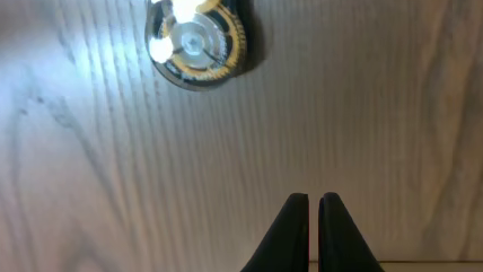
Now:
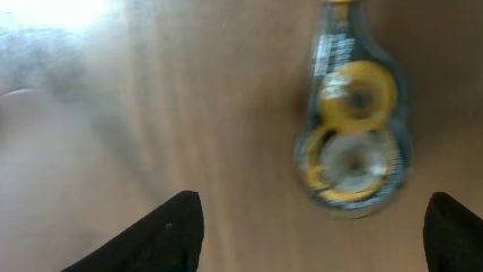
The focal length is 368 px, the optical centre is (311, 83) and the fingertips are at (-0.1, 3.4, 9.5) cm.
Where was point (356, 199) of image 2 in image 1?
[193, 73]
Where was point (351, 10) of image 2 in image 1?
out of view
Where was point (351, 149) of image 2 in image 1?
[188, 25]
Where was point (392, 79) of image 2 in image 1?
out of view
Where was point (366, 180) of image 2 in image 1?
[203, 57]
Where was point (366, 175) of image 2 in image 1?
[203, 53]
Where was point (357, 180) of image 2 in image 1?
[194, 56]
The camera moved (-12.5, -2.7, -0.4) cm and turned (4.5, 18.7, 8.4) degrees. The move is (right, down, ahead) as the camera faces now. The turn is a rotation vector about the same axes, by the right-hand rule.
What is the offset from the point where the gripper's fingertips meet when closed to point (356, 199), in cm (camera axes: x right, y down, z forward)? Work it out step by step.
Match in image 1: (193, 73)
Lens distortion: small
Corrected for the turn = (193, 73) rotated by (-4.5, -18.7, -8.4) degrees = (41, 134)
Shift in x = 41 − 356 = -315 px
Pixels from centre = 41 − 311 = -270 px
Depth = (focal length × move right − pixels from centre × move ahead) / shift = (368 × (-12.5) − (-270) × (-0.4)) / (-315) = (-4600 − 108) / (-315) = -4708 / (-315) = 14.9 cm
Right of the camera = (x − centre x) × depth / focal length = (356 − 311) × 14.9 / 368 = 1.8 cm
Down from the camera = (y − centre y) × depth / focal length = (199 − 83) × 14.9 / 368 = 4.7 cm
From the fingertips = (right, down, depth) − fingertips = (1.8, 4.7, 14.9) − (-0.1, 3.4, 9.5) = (1.9, 1.3, 5.4) cm
Is that point where the fingertips would close? no
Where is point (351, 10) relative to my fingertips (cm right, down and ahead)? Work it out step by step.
Match in image 1: out of view, so can't triangulate
Depth ≈ 14.2 cm
Right of the camera = (x − centre x) × depth / focal length = (351 − 311) × 14.2 / 368 = 1.5 cm
Down from the camera = (y − centre y) × depth / focal length = (10 − 83) × 14.2 / 368 = -2.8 cm
From the fingertips = (right, down, depth) − fingertips = (1.5, -2.8, 14.2) − (-0.1, 3.4, 9.5) = (1.6, -6.2, 4.7) cm
Is that point where the fingertips would close? no
